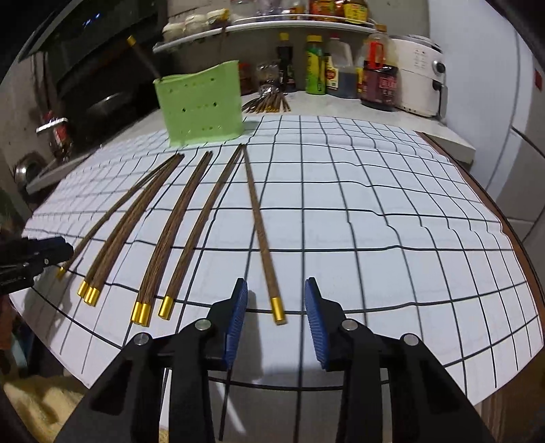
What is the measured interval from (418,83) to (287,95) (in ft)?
1.511

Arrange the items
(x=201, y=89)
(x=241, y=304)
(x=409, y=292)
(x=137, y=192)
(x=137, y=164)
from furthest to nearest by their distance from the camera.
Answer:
(x=137, y=164)
(x=201, y=89)
(x=137, y=192)
(x=409, y=292)
(x=241, y=304)

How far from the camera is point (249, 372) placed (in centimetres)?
9.9

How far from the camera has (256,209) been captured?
0.189 m

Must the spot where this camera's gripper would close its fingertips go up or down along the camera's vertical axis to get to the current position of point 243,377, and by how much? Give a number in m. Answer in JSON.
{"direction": "down", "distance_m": 0.044}

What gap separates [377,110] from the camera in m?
0.493

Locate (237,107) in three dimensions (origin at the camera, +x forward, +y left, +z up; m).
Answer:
(0.302, 0.064, 0.211)

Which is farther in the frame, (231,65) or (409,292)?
(231,65)

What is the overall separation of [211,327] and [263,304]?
0.202ft

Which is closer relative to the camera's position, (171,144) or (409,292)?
(409,292)

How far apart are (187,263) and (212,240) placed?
0.095ft

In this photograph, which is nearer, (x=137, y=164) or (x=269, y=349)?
(x=269, y=349)

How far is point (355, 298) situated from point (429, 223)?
0.392 ft

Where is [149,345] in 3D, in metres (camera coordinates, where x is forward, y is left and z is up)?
(0.055, 0.043, -0.039)

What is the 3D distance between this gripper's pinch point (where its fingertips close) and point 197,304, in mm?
55

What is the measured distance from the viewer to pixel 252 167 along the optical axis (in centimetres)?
24.8

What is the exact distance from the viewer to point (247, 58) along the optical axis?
1.970ft

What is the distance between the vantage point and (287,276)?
0.141 metres

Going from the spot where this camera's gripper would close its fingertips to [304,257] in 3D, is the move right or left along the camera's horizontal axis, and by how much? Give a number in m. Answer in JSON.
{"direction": "right", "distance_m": 0.020}

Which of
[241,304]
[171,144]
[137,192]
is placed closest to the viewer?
[241,304]

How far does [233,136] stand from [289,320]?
1.010 feet

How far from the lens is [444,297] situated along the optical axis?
11.5cm

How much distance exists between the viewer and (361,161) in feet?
0.824

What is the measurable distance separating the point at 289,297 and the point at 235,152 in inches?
8.52

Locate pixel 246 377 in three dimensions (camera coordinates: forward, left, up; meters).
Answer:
(0.097, 0.016, -0.081)

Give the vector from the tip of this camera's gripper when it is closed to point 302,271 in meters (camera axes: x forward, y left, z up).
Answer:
(0.014, -0.018, 0.010)

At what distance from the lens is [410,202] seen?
190 mm
